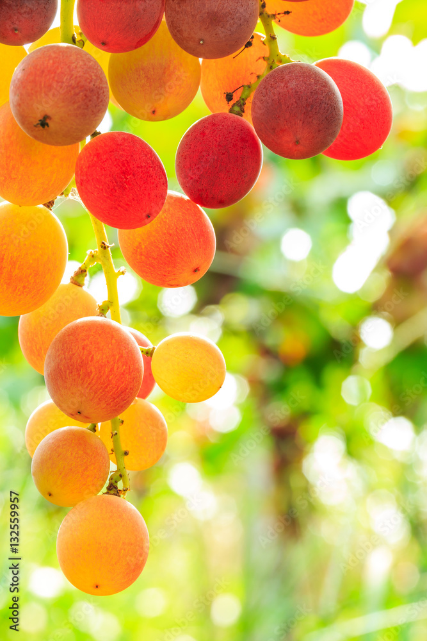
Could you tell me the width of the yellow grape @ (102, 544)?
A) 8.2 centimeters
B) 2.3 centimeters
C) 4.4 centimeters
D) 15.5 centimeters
B) 2.3 centimeters
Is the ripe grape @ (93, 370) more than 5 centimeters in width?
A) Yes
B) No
B) No
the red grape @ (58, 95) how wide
2.2 centimeters
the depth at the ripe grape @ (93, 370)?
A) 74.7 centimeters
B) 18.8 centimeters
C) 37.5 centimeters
B) 18.8 centimeters
